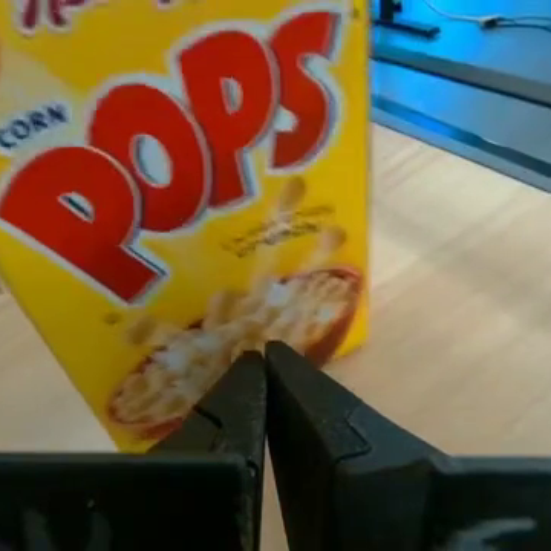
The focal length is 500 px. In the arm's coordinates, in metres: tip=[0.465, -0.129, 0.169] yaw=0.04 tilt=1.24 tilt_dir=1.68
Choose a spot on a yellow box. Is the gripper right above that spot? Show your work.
Yellow box: at (136, 129)
Where the gripper would land: (290, 485)
Error right in the image ≈ -0.014 m
Error up in the image ≈ 0.015 m
Image right, in the arm's axes = (cos(yaw), sin(yaw)) = (cos(0.04), sin(0.04)) = (0.999, 0.040)
Image up, in the arm's axes = (-sin(yaw), cos(yaw)) = (-0.040, 0.999)
Move = error right · image right + error up · image up = -0.014 · (0.999, 0.040) + 0.015 · (-0.040, 0.999) = (-0.015, 0.014) m
Target = tip + move = (0.465, -0.129) + (-0.015, 0.014) = (0.450, -0.115) m
Length of the move = √((-0.015)² + 0.014²) = 0.021 m
Lined up (within 0.02 m)? 0.021 ≥ 0.02, so no
